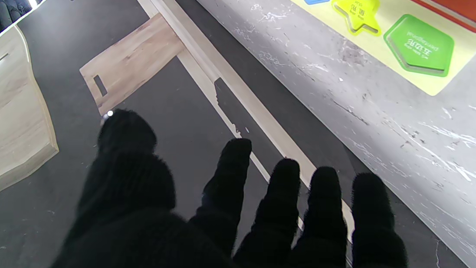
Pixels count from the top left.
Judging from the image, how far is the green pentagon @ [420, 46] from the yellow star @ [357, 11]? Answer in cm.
5cm
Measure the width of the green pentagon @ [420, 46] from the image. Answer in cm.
5cm
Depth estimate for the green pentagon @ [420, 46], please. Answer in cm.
16cm
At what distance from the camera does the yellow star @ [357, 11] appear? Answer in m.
0.19m
